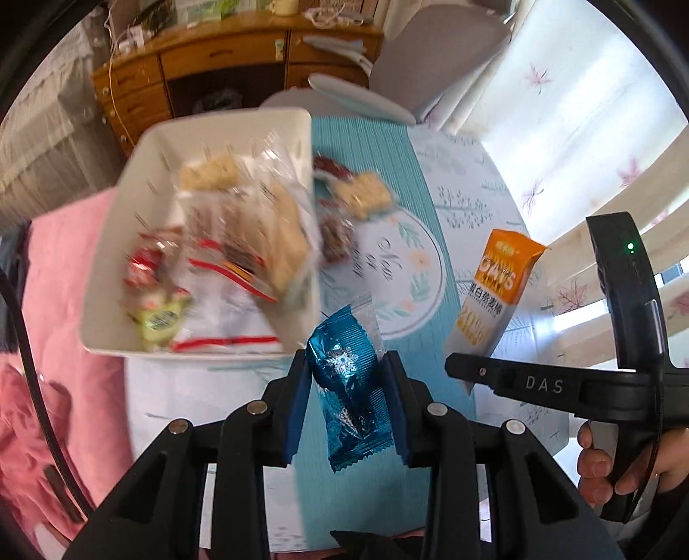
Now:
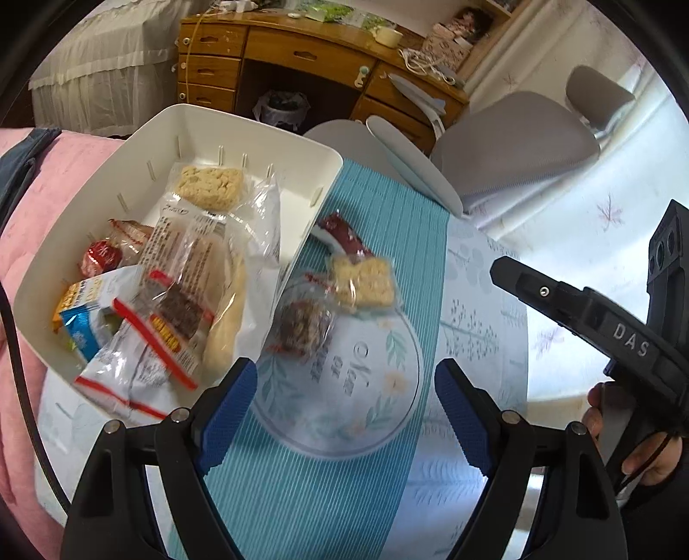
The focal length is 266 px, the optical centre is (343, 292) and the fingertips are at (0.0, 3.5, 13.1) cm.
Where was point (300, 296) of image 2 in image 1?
[322, 218]
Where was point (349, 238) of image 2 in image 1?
[336, 167]
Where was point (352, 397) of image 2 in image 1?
[393, 281]
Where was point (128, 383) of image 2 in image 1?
[223, 321]
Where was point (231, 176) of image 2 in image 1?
[224, 162]
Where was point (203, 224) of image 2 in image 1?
[223, 199]
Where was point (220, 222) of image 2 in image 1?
[236, 192]
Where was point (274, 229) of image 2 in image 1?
[290, 167]
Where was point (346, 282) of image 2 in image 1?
[350, 196]
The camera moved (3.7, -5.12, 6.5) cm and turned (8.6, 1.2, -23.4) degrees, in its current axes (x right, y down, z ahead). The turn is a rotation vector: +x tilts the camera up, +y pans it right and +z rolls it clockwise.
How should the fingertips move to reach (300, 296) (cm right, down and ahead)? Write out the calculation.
In image 1: (322, 218)
Lens distortion: too large to triangulate
Depth by eye ≈ 25.9 cm
Right of the camera = (x - centre x) × depth / focal length = (300 - 343) × 25.9 / 266 = -4.2 cm
Down from the camera = (y - centre y) × depth / focal length = (296 - 292) × 25.9 / 266 = 0.4 cm
Offset = (right, down, depth) - fingertips = (-4.2, 0.4, 25.9) - (0.0, 3.5, 13.1) = (-4.2, -3.1, 12.8) cm
If I closed now, would that point be between the fingertips? no
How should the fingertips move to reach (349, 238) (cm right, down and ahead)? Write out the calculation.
In image 1: (336, 167)
Lens distortion: too large to triangulate
Depth by eye ≈ 31.3 cm
Right of the camera = (x - centre x) × depth / focal length = (349 - 343) × 31.3 / 266 = 0.7 cm
Down from the camera = (y - centre y) × depth / focal length = (238 - 292) × 31.3 / 266 = -6.4 cm
Offset = (right, down, depth) - fingertips = (0.7, -6.4, 31.3) - (0.0, 3.5, 13.1) = (0.7, -9.9, 18.2) cm
If I closed now, would that point be between the fingertips? no
